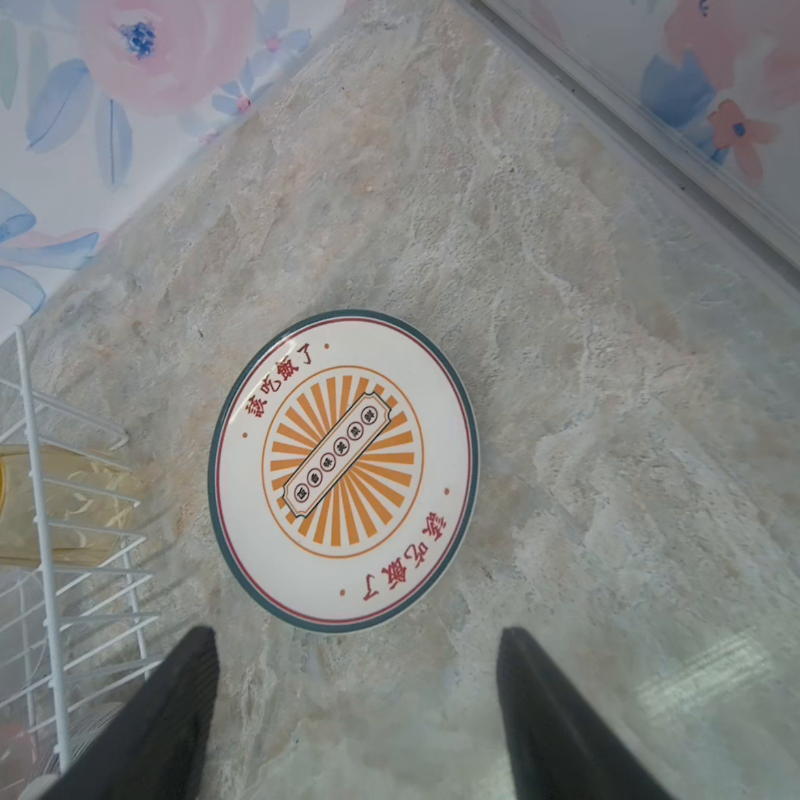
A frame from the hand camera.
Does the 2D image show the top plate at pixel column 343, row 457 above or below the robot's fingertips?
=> above
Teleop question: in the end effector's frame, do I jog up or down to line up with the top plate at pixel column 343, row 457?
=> down
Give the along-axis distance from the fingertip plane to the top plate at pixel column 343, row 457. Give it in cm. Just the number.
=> 17.1
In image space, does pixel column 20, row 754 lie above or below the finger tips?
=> below
